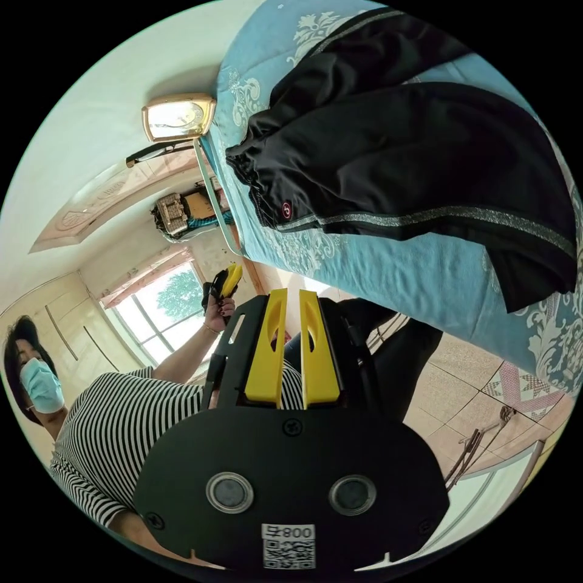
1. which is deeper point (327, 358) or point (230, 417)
point (327, 358)
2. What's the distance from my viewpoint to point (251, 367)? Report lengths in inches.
2.7 inches
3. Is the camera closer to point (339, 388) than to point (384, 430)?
no
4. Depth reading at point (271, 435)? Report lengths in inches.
1.6 inches
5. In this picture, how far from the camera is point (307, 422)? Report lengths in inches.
1.8 inches
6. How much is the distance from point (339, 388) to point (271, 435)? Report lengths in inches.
1.3 inches
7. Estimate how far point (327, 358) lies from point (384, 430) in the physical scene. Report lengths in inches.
1.5 inches
